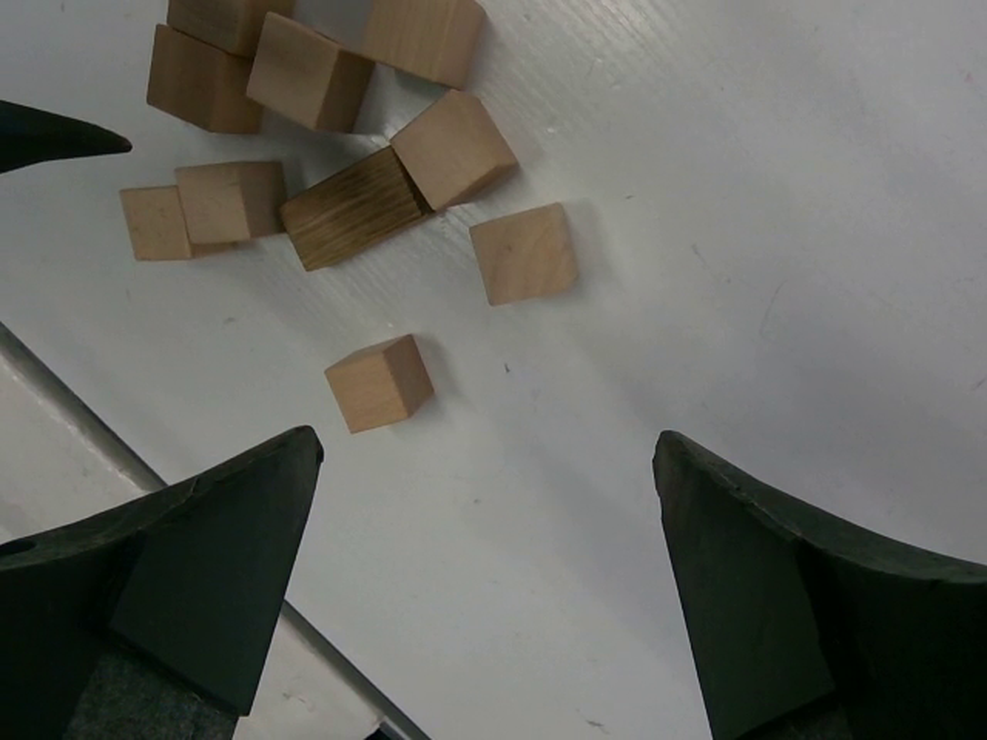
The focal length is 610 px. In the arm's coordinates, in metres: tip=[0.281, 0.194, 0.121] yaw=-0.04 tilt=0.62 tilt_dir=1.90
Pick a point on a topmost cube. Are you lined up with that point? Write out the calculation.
Topmost cube: pixel (426, 39)
Spot straight below the gripper: (562, 333)
Error right in the image ≈ -0.042 m
Error up in the image ≈ 0.106 m
Image right, in the arm's axes = (cos(yaw), sin(yaw)) = (cos(-0.04), sin(-0.04)) = (0.999, -0.040)
Image up, in the arm's axes = (-sin(yaw), cos(yaw)) = (0.040, 0.999)
Move = error right * image right + error up * image up = -0.042 * (0.999, -0.040) + 0.106 * (0.040, 0.999) = (-0.038, 0.108) m
Target = tip + move = (0.281, 0.194) + (-0.038, 0.108) = (0.243, 0.302) m
Length of the move = sqrt((-0.038)^2 + 0.108^2) = 0.114 m
Lined up (within 0.02 m)? 0.114 >= 0.02, so no
